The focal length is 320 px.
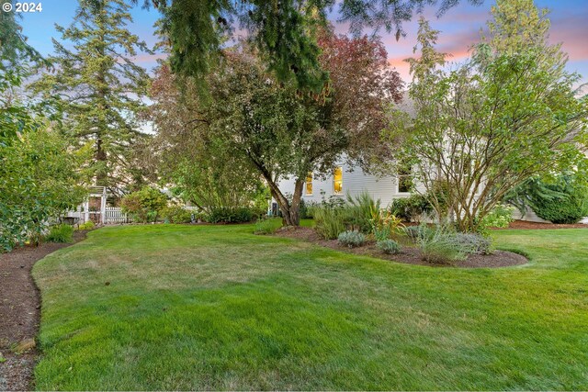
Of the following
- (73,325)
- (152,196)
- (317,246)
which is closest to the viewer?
(73,325)

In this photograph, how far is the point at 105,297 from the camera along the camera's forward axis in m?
3.81

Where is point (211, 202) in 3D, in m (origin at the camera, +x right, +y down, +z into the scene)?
(-4.11, 0.32, 15.91)

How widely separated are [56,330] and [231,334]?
1609 mm

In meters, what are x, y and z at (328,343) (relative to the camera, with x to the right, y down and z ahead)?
(0.28, 1.20, 2.58)

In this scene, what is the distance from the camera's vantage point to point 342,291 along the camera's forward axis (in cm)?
410

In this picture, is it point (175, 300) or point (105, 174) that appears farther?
point (105, 174)

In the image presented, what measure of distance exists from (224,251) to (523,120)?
20.9ft

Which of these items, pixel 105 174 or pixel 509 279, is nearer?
pixel 509 279

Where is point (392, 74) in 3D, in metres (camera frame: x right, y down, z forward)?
(3.07, -3.77, 9.88)

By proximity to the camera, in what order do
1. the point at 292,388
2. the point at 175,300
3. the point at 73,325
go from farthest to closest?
the point at 175,300, the point at 73,325, the point at 292,388

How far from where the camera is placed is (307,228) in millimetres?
10891

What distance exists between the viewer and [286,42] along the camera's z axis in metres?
4.58

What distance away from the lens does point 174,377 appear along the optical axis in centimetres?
213

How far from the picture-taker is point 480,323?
10.0 feet

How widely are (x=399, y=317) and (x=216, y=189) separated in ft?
42.8

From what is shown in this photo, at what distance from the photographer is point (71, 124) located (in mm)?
21141

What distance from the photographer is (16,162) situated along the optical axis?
392 centimetres

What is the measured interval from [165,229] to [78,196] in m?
3.69

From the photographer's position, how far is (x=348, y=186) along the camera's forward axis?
53.6 ft

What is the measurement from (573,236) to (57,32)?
28598 mm

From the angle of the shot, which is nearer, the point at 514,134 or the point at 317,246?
the point at 514,134

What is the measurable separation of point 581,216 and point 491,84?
38.9 ft
